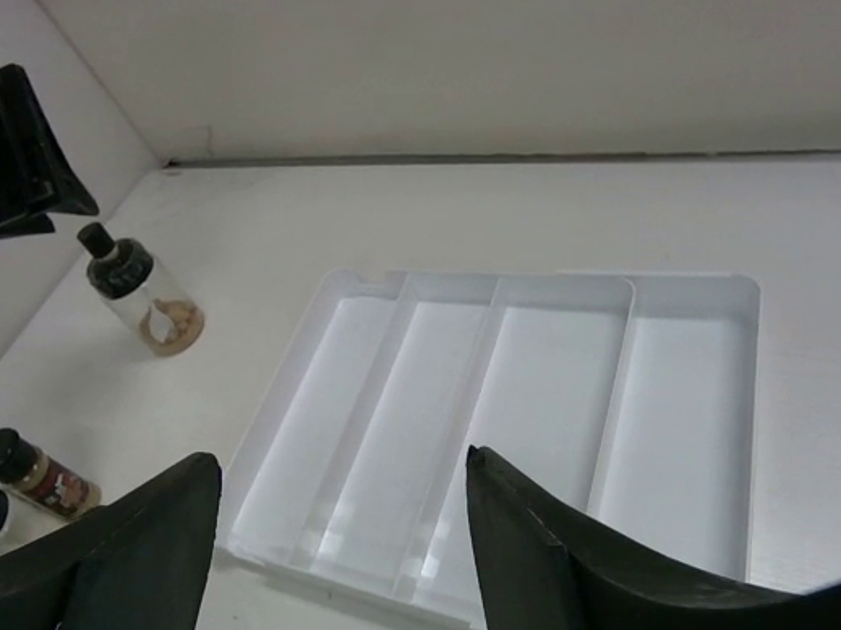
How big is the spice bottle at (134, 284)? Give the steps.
Actual size ≈ 14.3 cm
Edge pixels: (81, 229), (190, 342)
Size in pixels = sqrt((190 - 81)^2 + (342 - 229)^2) = 157 px
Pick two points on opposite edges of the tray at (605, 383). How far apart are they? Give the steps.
Actual size ≈ 36.2 cm
Edge pixels: (240, 448), (750, 455)
Size in pixels = sqrt((750 - 240)^2 + (455 - 448)^2) = 510 px
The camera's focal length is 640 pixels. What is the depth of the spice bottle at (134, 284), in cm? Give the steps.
Distance = focal length * actual size / size in pixels = 640 * 14.3 / 157 = 58.3 cm
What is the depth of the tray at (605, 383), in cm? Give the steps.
Distance = focal length * actual size / size in pixels = 640 * 36.2 / 510 = 45.4 cm
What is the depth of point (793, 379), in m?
0.413
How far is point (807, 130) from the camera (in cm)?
51.8
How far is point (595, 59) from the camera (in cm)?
53.8
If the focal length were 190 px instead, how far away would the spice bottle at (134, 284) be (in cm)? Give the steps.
Distance = focal length * actual size / size in pixels = 190 * 14.3 / 157 = 17.3 cm
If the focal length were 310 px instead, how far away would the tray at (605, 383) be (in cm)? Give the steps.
Distance = focal length * actual size / size in pixels = 310 * 36.2 / 510 = 22.0 cm
